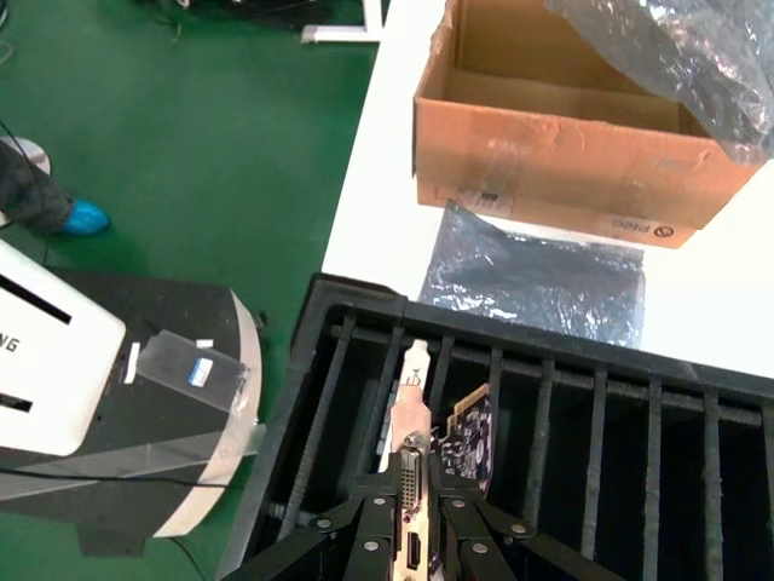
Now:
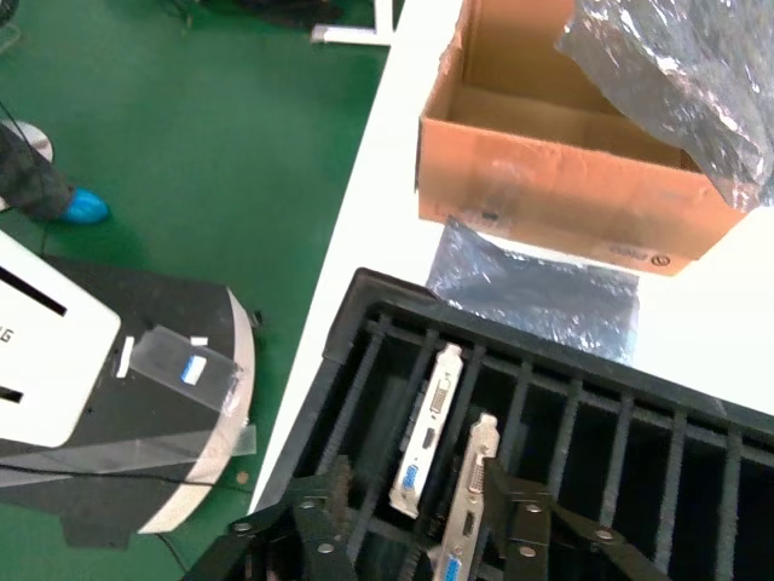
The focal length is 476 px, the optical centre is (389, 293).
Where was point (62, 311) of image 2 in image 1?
[67, 319]
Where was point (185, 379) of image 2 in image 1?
[193, 382]
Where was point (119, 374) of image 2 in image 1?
[126, 380]
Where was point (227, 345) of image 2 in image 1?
[233, 346]
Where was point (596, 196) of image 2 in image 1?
[596, 169]
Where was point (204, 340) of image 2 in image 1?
[210, 342]
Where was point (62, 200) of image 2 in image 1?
[62, 212]
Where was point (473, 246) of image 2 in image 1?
[474, 229]
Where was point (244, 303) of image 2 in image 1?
[248, 304]
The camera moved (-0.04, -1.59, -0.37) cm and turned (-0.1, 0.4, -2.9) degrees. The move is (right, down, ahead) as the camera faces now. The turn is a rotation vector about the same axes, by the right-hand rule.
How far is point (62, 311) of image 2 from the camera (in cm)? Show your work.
Match in image 1: (67, 319)
Lens distortion: small
Without the rotation = (67, 319) rotated by (0.1, -0.4, 2.9) degrees = (61, 302)
Disparity in y = 302 - 311 = -9 px, too small to triangulate
Depth ≈ 82.8 cm
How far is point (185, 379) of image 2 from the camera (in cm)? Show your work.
Match in image 1: (193, 382)
Lens distortion: small
Without the rotation = (193, 382) rotated by (0.1, -0.4, 2.9) degrees = (185, 371)
Disparity in y = 371 - 379 = -8 px, too small to triangulate
Depth ≈ 94.7 cm
